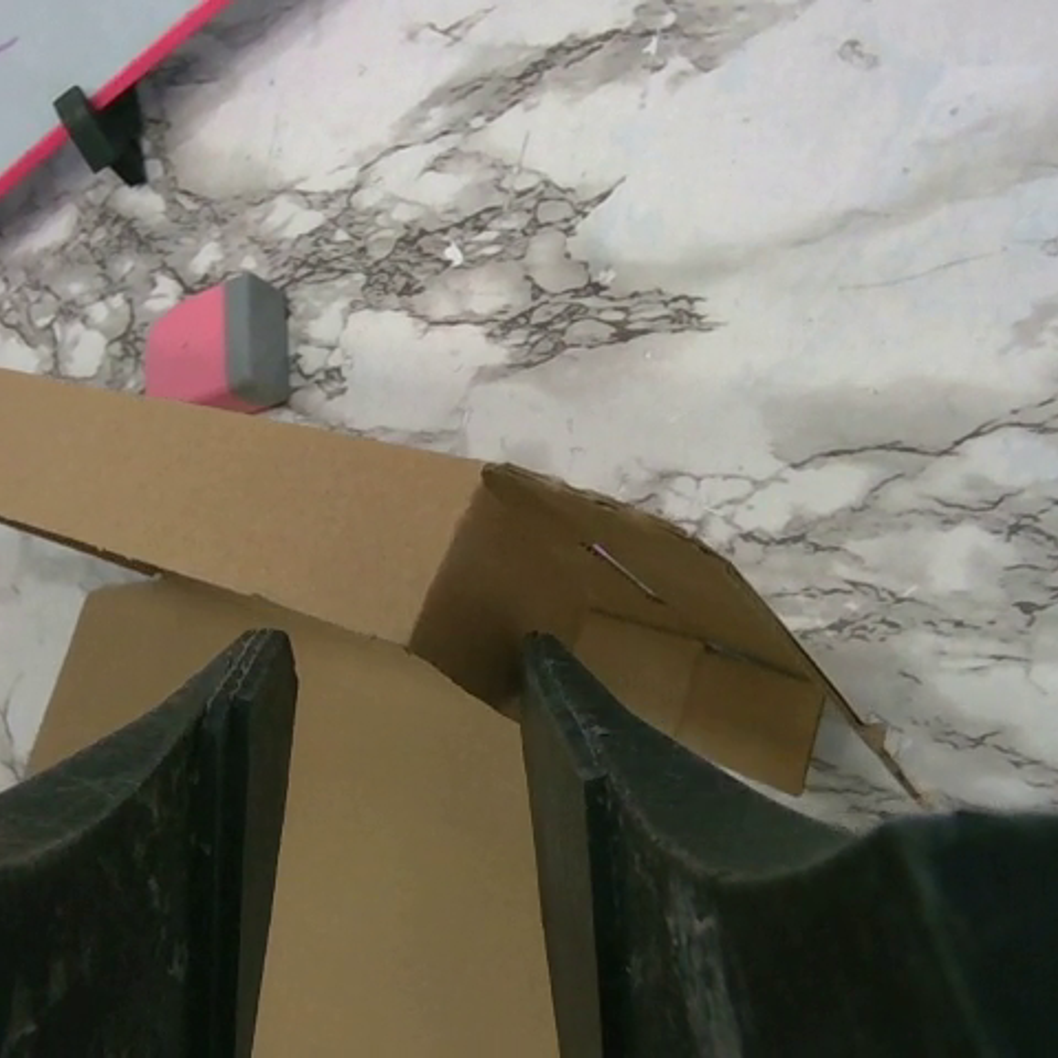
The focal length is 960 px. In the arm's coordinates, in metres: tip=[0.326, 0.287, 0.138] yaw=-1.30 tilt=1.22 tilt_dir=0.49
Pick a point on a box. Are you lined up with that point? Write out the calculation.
Box: at (402, 552)
Where the gripper would land if it went straight down: (403, 656)
Error right in the picture: about 0.008 m
Error up in the picture: about 0.012 m
Picture right, in the arm's axes = (cos(yaw), sin(yaw)) = (cos(-1.30), sin(-1.30)) = (0.267, -0.964)
Picture up, in the arm's axes = (-sin(yaw), cos(yaw)) = (0.964, 0.267)
Move = error right * picture right + error up * picture up = 0.008 * (0.267, -0.964) + 0.012 * (0.964, 0.267) = (0.014, -0.005) m
Goal = tip + move = (0.326, 0.287) + (0.014, -0.005) = (0.340, 0.282) m
Length of the move = sqrt(0.014^2 + (-0.005)^2) = 0.015 m
Lined up (within 0.02 m)? 0.015 < 0.02, so yes
